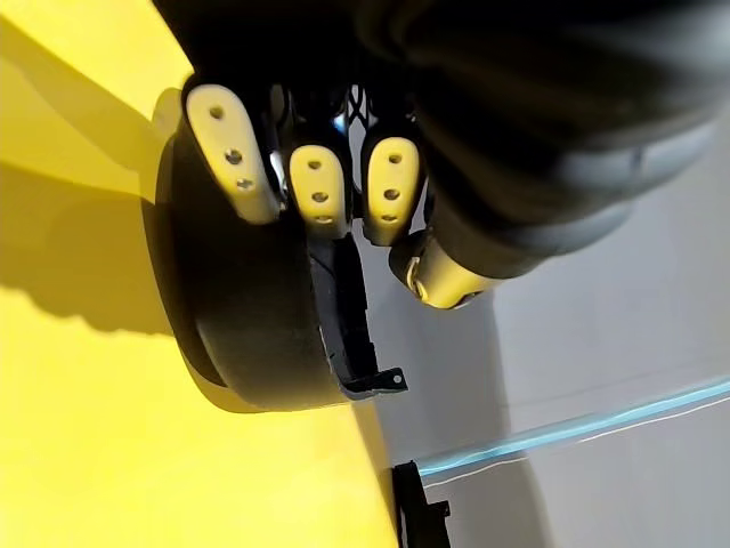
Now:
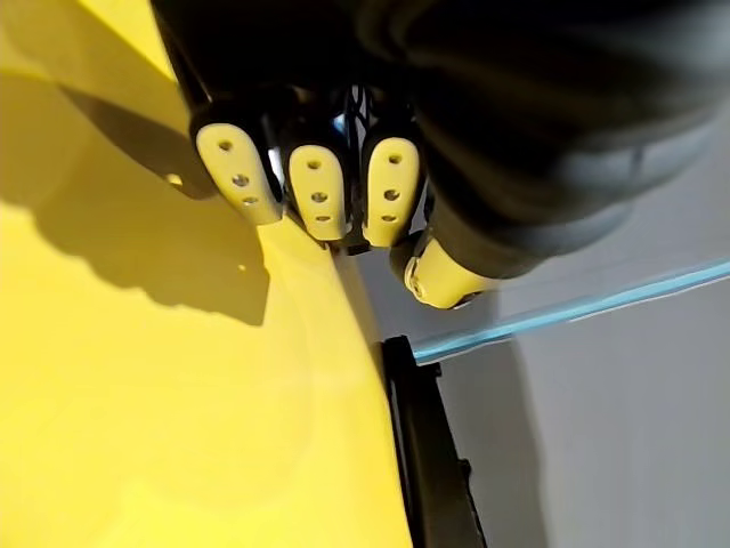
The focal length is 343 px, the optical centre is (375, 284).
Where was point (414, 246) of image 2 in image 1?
on the gripper
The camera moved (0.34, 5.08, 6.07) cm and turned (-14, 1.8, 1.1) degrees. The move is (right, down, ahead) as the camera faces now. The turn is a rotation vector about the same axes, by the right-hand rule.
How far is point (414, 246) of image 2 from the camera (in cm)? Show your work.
In image 1: it moves with the camera, so can't triangulate
Estimated depth ≈ 10.2 cm
